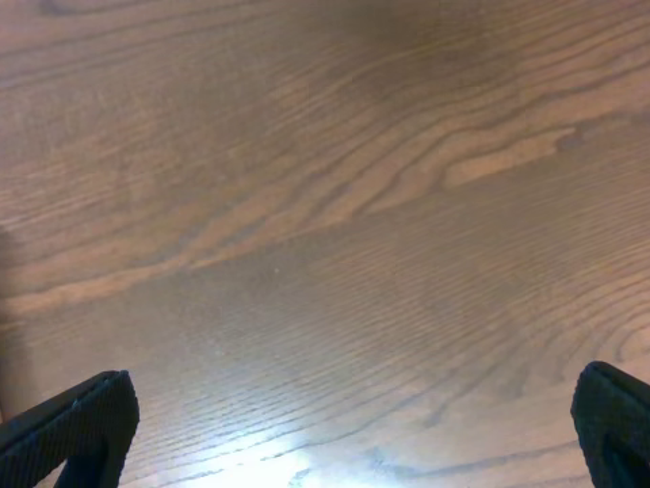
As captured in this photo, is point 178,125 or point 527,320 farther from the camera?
point 178,125

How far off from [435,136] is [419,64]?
0.064 m

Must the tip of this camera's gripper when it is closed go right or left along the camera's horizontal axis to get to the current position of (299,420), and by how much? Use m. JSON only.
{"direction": "left", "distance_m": 0.024}

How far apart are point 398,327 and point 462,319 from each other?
5.2cm

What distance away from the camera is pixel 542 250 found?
352 millimetres

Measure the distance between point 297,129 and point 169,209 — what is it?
0.125m

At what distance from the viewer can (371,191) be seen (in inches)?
14.32

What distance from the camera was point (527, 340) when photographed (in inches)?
13.70

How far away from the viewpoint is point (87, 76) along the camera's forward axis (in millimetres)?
385

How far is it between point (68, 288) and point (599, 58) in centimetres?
48.8

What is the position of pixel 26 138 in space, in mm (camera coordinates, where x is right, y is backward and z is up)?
(-253, -384, 89)

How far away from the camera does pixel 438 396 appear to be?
349 mm

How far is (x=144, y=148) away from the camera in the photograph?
1.239 ft

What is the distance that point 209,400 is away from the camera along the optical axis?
1.180 ft

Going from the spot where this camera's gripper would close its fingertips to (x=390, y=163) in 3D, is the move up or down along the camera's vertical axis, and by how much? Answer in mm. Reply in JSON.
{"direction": "up", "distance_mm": 102}

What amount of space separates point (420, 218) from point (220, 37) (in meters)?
0.232

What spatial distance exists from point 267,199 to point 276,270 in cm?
5.9

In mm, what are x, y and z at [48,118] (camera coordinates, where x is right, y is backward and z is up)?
(-236, -384, 107)

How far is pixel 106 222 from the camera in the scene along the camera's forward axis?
0.375 meters

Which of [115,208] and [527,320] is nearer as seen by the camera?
[527,320]

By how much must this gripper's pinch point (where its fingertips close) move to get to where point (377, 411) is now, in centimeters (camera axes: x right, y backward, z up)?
(3.7, -25.6, -10.0)

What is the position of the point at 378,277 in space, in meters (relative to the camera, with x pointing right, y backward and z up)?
(0.044, -0.359, -0.027)

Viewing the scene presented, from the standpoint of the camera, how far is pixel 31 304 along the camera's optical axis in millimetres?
374

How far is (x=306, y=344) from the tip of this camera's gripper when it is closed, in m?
0.268
